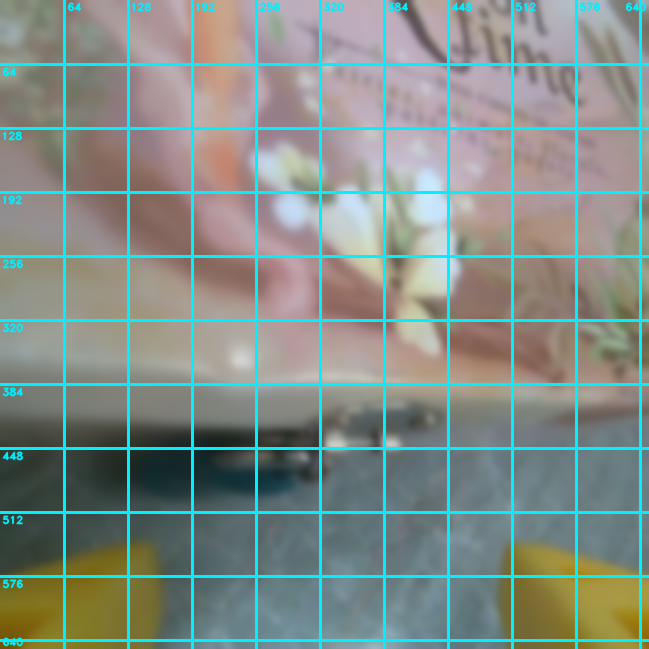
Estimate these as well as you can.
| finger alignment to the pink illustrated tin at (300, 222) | left 4 mm and up 54 mm |
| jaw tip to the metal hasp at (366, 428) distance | 24 mm |
